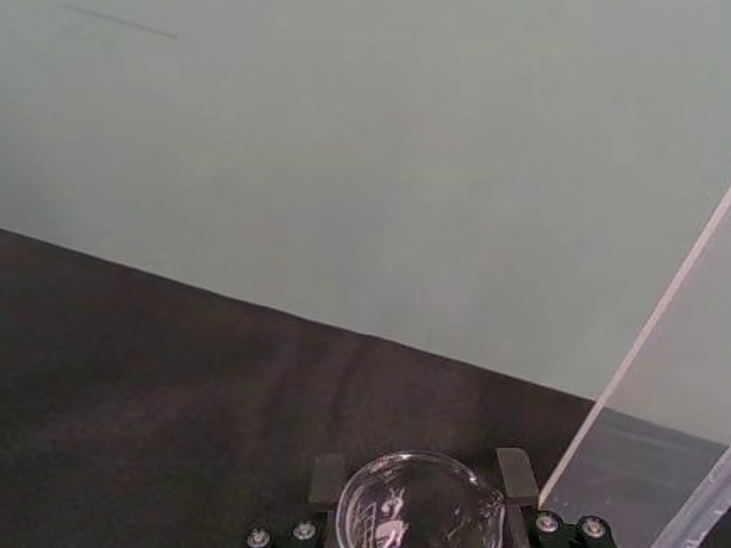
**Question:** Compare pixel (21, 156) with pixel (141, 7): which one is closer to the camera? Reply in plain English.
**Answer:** Between pixel (21, 156) and pixel (141, 7), the one more in the foreground is pixel (141, 7).

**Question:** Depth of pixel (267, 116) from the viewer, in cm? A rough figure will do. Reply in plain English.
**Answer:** The camera sees pixel (267, 116) at a depth of 65 cm.

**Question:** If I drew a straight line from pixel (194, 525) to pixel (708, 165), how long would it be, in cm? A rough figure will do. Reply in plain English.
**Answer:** The segment joining pixel (194, 525) and pixel (708, 165) has a length of 54 cm.

